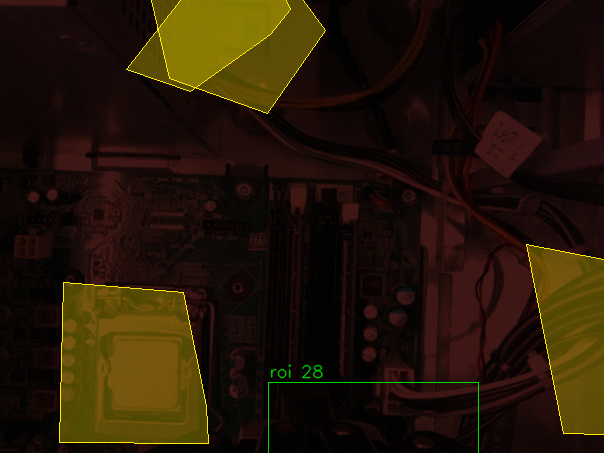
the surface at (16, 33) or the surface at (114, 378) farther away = surface at (114, 378)
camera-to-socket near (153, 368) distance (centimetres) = 19.6
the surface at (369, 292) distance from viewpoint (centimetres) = 19.9
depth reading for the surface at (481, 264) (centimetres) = 22.3
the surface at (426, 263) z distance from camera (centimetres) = 21.8
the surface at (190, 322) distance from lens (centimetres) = 19.8
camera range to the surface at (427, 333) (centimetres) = 22.0
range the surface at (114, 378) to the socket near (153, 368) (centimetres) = 1.7
